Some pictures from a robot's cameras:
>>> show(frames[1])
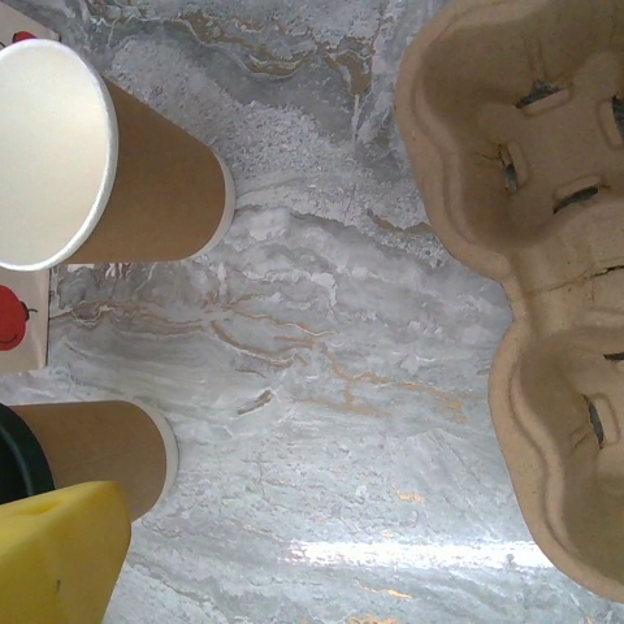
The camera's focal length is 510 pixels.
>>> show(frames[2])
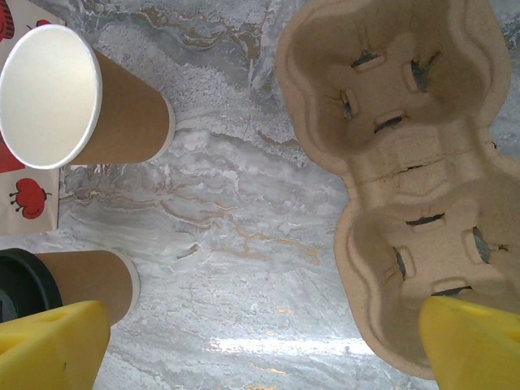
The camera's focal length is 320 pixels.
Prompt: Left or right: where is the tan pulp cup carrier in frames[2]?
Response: right

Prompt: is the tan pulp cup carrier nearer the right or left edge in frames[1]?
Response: right

